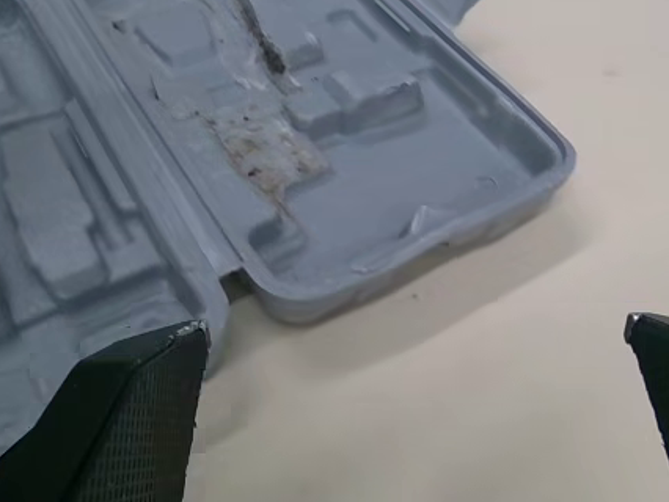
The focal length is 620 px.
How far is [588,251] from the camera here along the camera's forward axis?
0.21 meters

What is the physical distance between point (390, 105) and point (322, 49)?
0.129ft

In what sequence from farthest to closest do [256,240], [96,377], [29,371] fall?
[256,240] → [29,371] → [96,377]

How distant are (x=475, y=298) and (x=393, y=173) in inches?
2.06

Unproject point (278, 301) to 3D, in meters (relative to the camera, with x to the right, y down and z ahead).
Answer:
(-0.015, 0.014, 0.170)

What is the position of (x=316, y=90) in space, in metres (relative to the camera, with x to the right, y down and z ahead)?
(-0.007, -0.059, 0.232)

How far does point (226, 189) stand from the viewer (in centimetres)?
19.3

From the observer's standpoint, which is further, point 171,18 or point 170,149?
point 171,18

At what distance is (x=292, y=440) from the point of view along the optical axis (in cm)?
16.5

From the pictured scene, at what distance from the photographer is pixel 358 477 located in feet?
0.52

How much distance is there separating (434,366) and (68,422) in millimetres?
128

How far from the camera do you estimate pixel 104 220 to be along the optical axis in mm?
185

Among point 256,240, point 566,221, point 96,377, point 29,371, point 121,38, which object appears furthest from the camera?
point 121,38

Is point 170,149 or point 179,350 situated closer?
point 179,350

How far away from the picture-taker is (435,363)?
7.11 inches

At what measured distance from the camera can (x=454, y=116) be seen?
0.23 meters

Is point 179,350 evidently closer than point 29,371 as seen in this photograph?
Yes

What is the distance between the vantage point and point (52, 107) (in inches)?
8.61

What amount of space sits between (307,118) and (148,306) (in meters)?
0.09

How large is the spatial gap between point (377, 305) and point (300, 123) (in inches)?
2.85

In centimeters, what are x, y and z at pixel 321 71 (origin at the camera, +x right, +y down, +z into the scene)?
(-0.5, -6.9, 24.3)

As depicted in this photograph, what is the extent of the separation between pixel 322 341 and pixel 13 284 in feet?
0.29

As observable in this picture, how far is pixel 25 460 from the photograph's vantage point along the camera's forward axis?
0.205 feet
